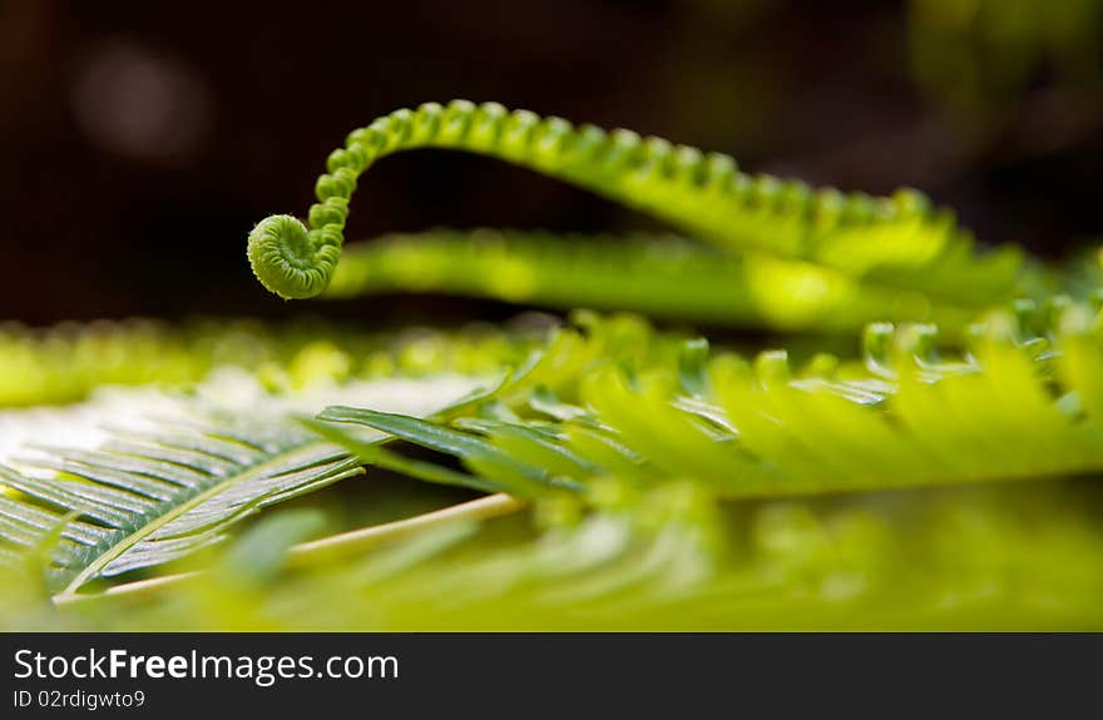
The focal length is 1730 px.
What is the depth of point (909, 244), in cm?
19.3
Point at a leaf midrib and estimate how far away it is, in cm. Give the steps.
Pixel: (182, 511)
Edges: (54, 596), (332, 443)
Size in the image = sqrt((332 - 54)^2 + (596 - 443)^2) = 317 px
True size ≈ 2.6 cm
Distance = focal length * true size / size in the image = 1730 * 2.6 / 317 = 14.2 cm
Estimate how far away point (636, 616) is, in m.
0.112
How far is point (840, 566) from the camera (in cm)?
11.7
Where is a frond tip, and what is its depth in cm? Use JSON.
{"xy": [295, 254], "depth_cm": 13.5}
